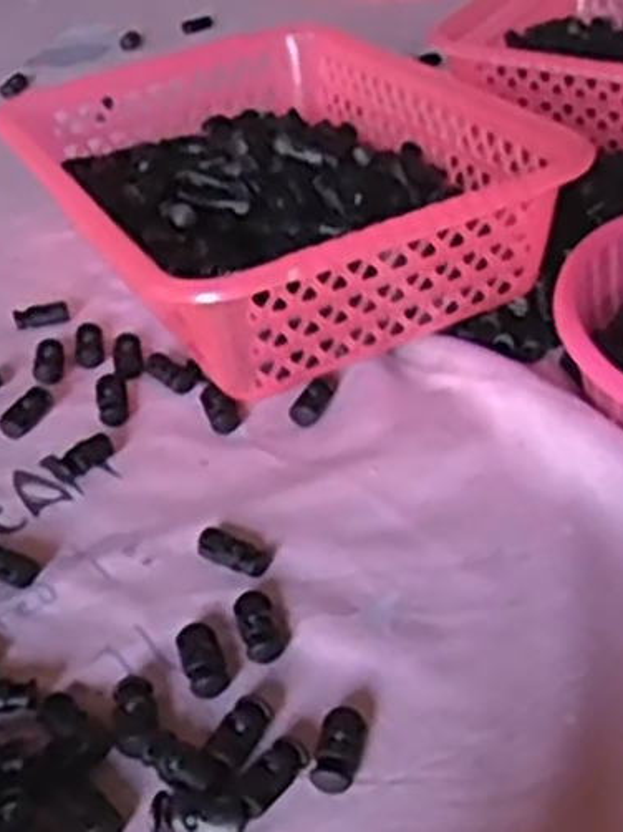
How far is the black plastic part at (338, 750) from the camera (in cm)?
38.3
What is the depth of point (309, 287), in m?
0.582
